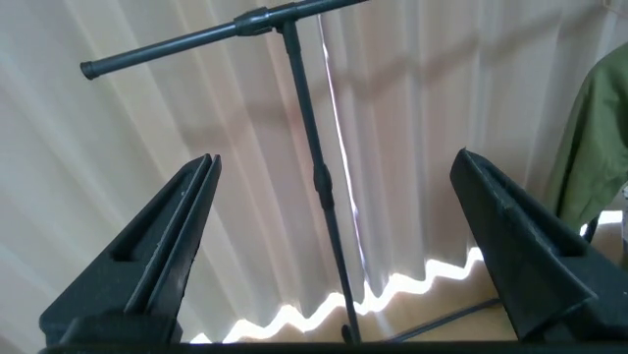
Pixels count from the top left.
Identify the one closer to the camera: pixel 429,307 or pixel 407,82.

pixel 407,82

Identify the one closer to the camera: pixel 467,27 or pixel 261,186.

pixel 467,27

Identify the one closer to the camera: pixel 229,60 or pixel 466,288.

pixel 229,60

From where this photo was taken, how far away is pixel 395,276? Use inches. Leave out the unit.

48.2

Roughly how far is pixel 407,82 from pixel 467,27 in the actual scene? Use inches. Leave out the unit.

7.0

